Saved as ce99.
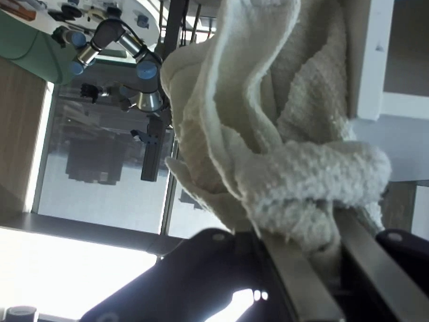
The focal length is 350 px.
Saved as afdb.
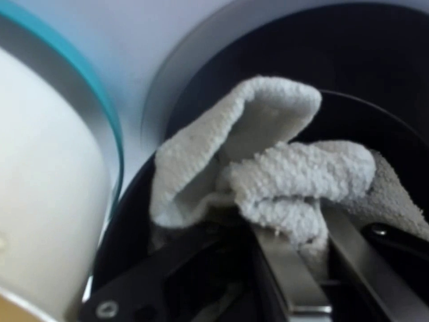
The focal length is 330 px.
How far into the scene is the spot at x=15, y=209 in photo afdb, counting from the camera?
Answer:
Looks like 8 cm.
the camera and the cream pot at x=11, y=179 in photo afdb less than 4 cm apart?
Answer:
no
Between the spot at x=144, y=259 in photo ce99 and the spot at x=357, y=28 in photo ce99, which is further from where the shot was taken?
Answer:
The spot at x=144, y=259 in photo ce99 is the farther one.
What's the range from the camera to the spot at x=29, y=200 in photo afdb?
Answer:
The depth is 9 cm.
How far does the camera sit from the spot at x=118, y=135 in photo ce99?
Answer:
366 cm or so.
